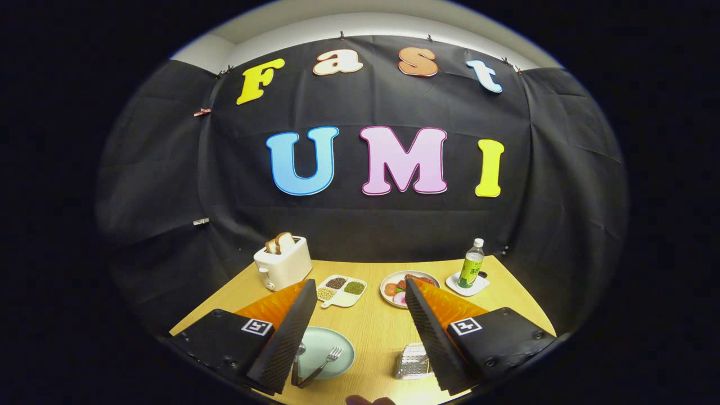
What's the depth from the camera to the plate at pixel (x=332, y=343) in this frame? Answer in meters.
0.333
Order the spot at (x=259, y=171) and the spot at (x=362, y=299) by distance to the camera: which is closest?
spot at (x=362, y=299)
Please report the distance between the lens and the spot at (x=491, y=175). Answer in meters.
0.702
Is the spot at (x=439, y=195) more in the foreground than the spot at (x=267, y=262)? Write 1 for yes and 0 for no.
0
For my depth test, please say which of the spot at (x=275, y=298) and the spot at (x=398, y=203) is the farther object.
spot at (x=398, y=203)
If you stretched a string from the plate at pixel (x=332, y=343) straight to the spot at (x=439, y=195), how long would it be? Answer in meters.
0.727
